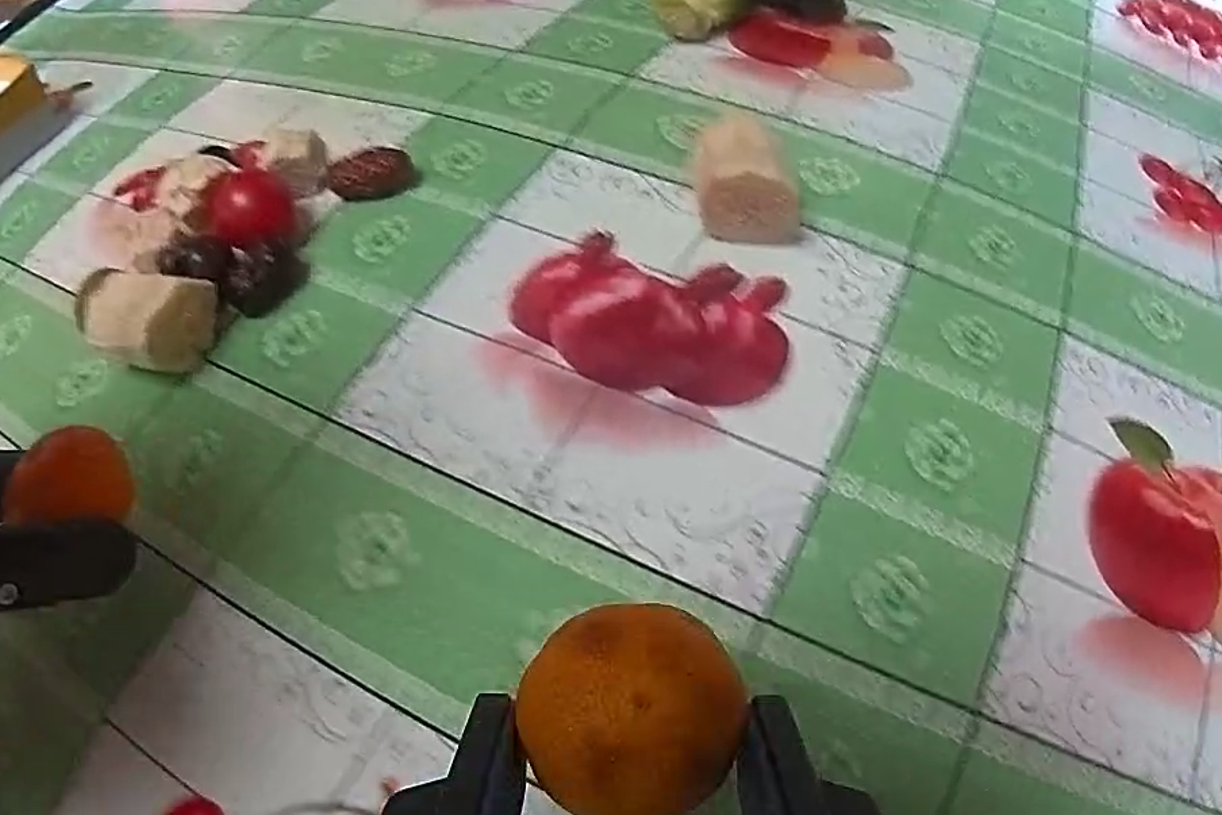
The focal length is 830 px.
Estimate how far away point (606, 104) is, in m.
0.31
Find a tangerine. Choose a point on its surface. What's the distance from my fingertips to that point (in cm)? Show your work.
Where the fingertips would meet: pixel (627, 732), depth ≈ 12.9 cm
Tangerine: pixel (630, 708), depth ≈ 10.4 cm
Forward = object depth − fingertip depth = 10.4 − 12.9 = -2.5 cm
Right of the fingertips ≈ 0.0 cm
Down from the fingertips ≈ -1.0 cm
Straight-line distance = √(forward² + right² + down²) = √((-2.5)² + 0.0² + (-1.0)²) = 2.7 cm
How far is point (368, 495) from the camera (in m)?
0.22
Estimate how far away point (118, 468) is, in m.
0.17
